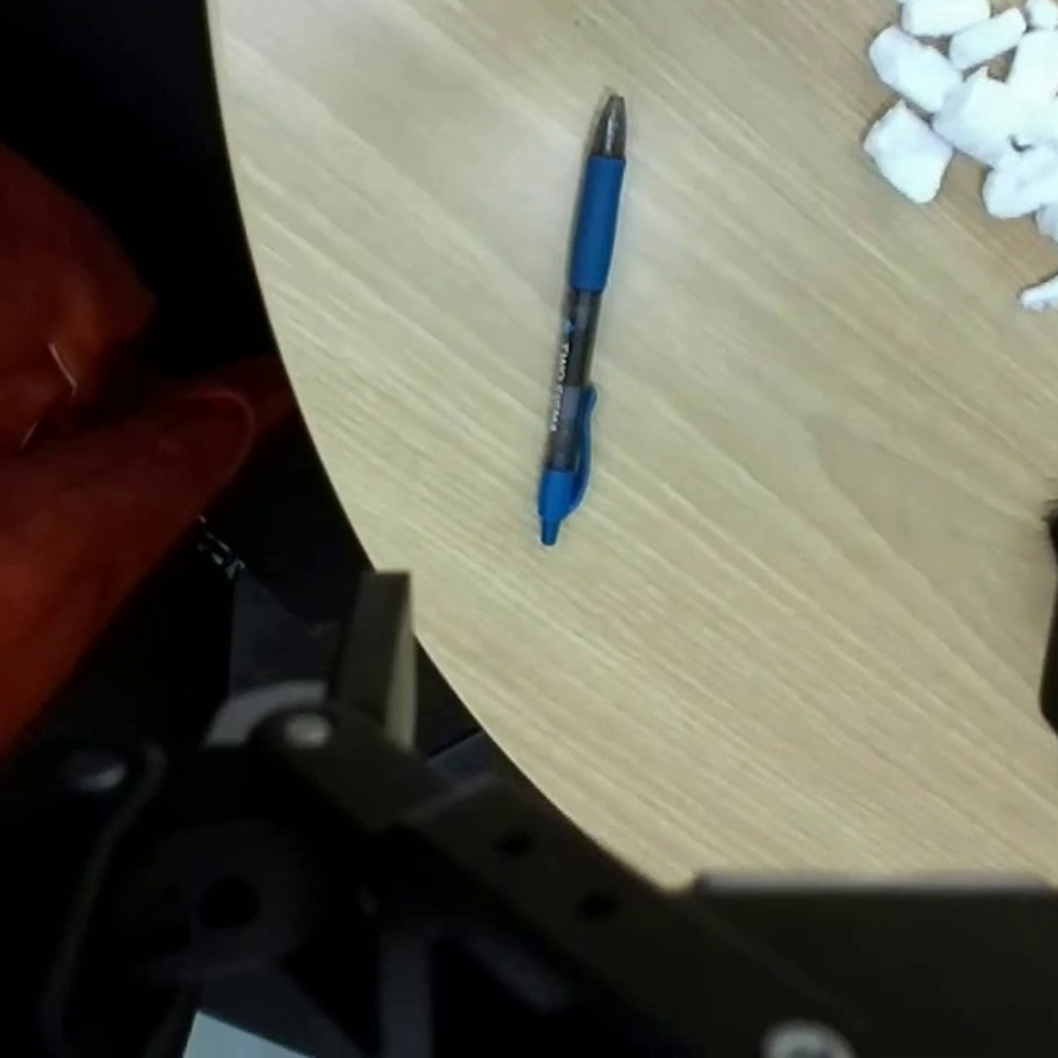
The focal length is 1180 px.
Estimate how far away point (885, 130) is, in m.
0.33
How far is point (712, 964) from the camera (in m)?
0.08
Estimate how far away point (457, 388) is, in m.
0.36
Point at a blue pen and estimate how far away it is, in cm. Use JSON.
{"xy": [563, 486], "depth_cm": 37.1}
